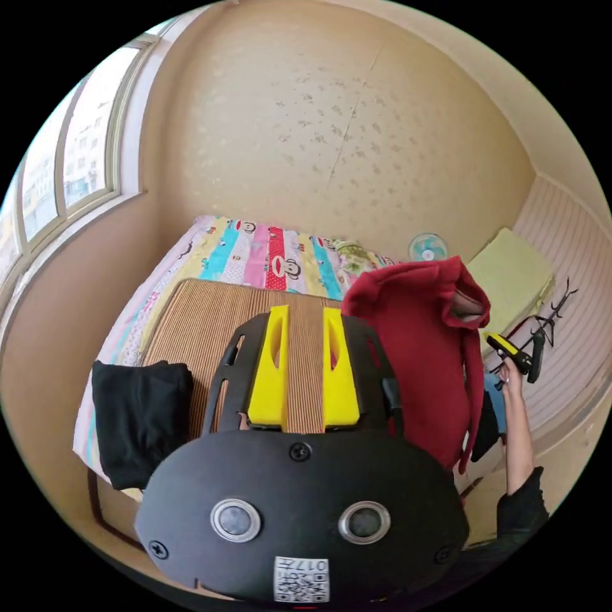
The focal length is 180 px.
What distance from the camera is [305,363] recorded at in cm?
66.2

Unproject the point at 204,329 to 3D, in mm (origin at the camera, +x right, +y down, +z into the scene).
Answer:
(-401, 68, 626)

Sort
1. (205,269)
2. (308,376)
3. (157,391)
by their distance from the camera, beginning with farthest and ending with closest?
(205,269)
(308,376)
(157,391)

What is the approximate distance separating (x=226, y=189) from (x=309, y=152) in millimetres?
689

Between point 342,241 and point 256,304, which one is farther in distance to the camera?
point 342,241

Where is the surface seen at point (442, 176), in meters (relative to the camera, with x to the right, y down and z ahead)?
(1.247, -1.251, 1.085)

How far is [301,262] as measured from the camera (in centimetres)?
113.4

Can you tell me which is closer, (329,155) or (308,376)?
(308,376)

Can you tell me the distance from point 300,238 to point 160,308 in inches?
43.99

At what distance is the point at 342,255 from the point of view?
1.37 meters

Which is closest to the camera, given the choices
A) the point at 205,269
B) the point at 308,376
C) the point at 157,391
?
the point at 157,391

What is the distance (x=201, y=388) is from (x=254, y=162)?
1446 mm

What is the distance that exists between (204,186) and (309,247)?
98.9cm

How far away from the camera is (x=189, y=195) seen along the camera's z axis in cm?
108.1

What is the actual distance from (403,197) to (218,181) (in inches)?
60.88

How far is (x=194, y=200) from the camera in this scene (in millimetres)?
1121

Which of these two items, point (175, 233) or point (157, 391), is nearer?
point (157, 391)

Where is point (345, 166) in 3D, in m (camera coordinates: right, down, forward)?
(0.285, -1.112, 1.098)

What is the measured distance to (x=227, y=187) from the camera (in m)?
1.11

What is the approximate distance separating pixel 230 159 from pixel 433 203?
180.4cm

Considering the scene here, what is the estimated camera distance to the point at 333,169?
1113mm

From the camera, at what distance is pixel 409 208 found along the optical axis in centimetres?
133.7

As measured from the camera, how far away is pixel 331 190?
4.029 feet
